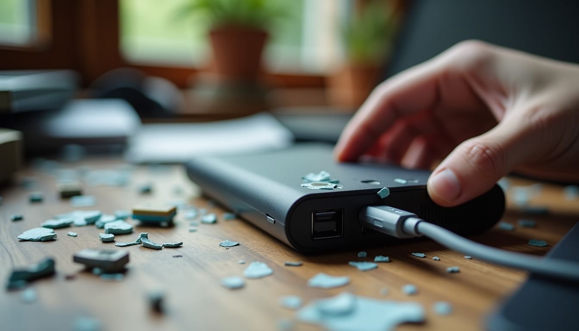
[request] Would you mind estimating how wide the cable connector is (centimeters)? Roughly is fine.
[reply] It's about 1 centimeter across.
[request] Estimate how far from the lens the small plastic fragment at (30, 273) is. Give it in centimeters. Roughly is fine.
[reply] It's 26 centimeters away.
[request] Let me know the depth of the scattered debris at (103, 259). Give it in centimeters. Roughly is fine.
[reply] 27 centimeters or so.
